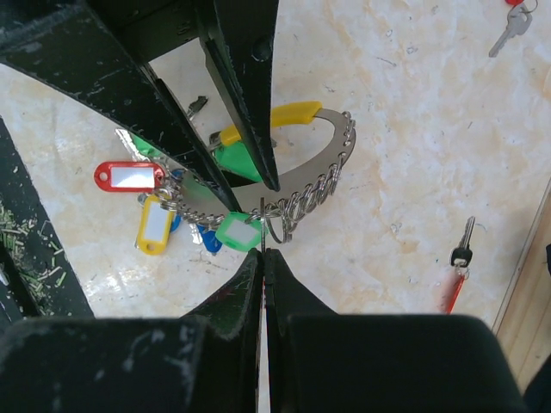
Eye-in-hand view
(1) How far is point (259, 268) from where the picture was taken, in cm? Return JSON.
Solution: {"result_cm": 11.8}
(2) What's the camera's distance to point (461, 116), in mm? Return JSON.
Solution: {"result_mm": 307}
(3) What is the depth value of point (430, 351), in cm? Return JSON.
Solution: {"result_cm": 3.2}
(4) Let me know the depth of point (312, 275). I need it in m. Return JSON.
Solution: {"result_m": 0.301}
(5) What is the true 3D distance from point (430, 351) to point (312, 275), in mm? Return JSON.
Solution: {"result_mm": 274}
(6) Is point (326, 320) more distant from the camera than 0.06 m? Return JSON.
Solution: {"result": false}
